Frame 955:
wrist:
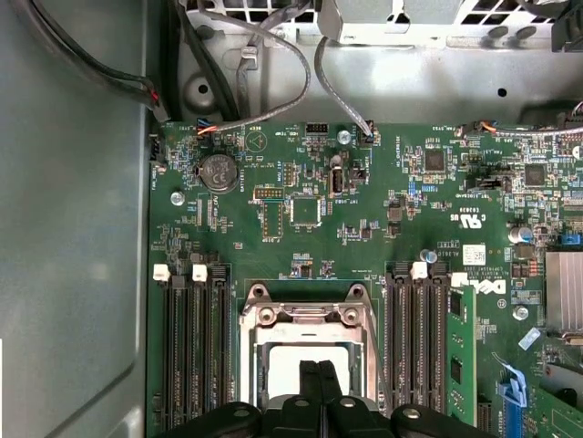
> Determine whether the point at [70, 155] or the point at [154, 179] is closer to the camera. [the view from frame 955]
The point at [70, 155]
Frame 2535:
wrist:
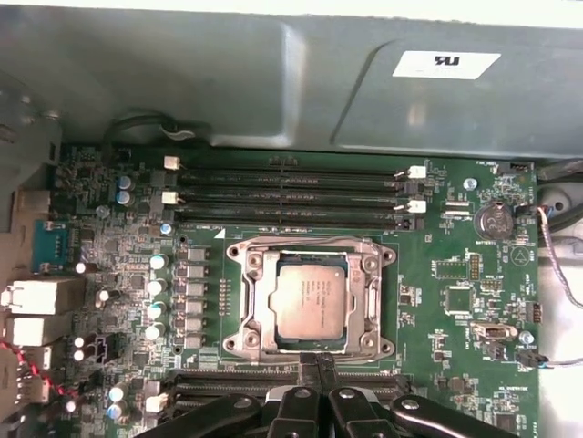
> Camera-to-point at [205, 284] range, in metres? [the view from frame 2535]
0.215 m
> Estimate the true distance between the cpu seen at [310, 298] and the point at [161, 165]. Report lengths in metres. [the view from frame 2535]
0.122 m
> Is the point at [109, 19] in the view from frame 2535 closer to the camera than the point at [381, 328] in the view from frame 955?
Yep
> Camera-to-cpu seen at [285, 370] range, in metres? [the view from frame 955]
0.194 m
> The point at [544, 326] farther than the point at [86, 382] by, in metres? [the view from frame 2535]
0.037 m
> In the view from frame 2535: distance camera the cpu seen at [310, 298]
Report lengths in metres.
0.212 m
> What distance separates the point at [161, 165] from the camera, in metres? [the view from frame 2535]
0.223 m
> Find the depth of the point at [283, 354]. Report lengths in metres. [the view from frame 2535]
0.214 m
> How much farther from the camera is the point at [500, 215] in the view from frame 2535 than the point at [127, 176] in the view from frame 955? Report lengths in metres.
0.035 m
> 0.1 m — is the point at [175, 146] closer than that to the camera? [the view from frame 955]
Nope
